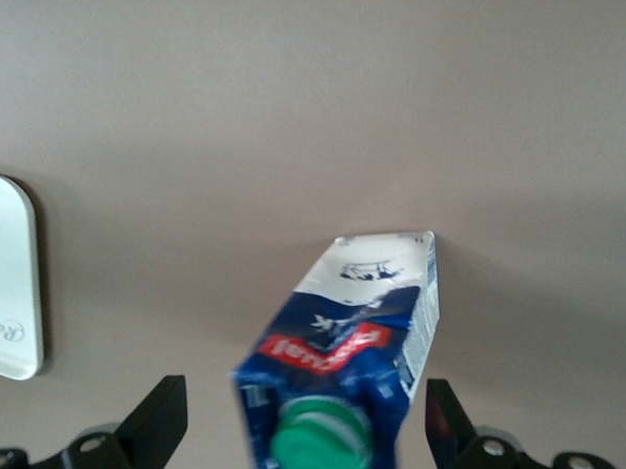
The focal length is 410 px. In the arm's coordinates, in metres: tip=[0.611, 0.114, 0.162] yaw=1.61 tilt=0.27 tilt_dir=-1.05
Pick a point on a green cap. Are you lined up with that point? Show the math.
Green cap: at (319, 450)
Spot straight below the gripper: (310, 388)
Gap right in the image ≈ 0.014 m
Gap up in the image ≈ 0.007 m (measured parallel to the ground, though from here the point appears below the landing spot)
Image right, in the arm's axes = (cos(yaw), sin(yaw)) = (cos(1.61), sin(1.61)) = (-0.039, 0.999)
Image up, in the arm's axes = (-sin(yaw), cos(yaw)) = (-0.999, -0.039)
Move = gap right * image right + gap up * image up = 0.014 * (-0.039, 0.999) + 0.007 * (-0.999, -0.039) = (-0.008, 0.014) m
Goal = tip + move = (0.611, 0.114) + (-0.008, 0.014) = (0.603, 0.128) m
Distance to move = sqrt((-0.008)^2 + 0.014^2) = 0.016 m
Lined up (within 0.02 m)? 0.016 < 0.02, so yes
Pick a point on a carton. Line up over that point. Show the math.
Carton: at (356, 322)
Spot straight below the gripper: (310, 388)
Gap right in the image ≈ 0.015 m
Gap up in the image ≈ 0.022 m
Image right, in the arm's axes = (cos(yaw), sin(yaw)) = (cos(1.61), sin(1.61)) = (-0.039, 0.999)
Image up, in the arm's axes = (-sin(yaw), cos(yaw)) = (-0.999, -0.039)
Move = gap right * image right + gap up * image up = 0.015 * (-0.039, 0.999) + 0.022 * (-0.999, -0.039) = (-0.023, 0.014) m
Goal = tip + move = (0.611, 0.114) + (-0.023, 0.014) = (0.588, 0.128) m
Distance to move = sqrt((-0.023)^2 + 0.014^2) = 0.027 m
Lined up already (within 0.02 m)? 0.027 >= 0.02, so no
